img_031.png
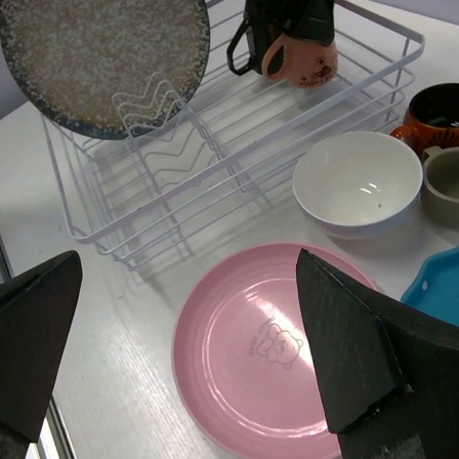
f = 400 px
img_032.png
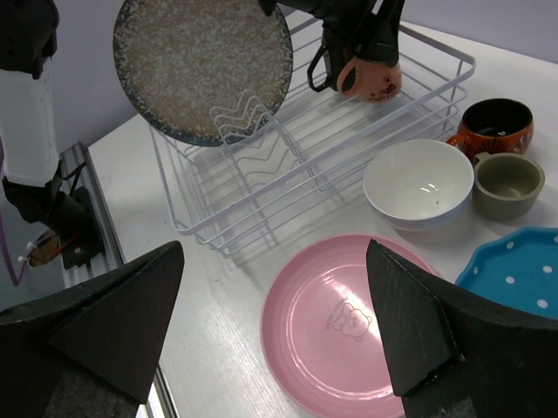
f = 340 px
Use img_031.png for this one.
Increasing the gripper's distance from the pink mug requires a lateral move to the left.
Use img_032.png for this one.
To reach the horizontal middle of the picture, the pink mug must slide left.
